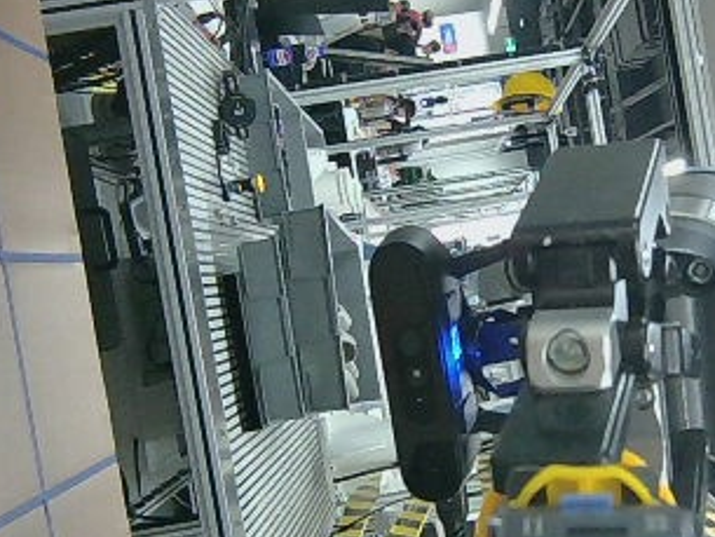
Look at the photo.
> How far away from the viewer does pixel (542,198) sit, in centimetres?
25.7 centimetres.
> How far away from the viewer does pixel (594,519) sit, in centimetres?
14.9 centimetres.
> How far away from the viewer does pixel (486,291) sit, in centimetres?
34.1 centimetres.
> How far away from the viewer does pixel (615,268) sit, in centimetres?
23.6 centimetres.
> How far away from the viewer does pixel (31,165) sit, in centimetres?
122.6 centimetres.
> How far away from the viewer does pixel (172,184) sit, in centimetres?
191.4 centimetres.
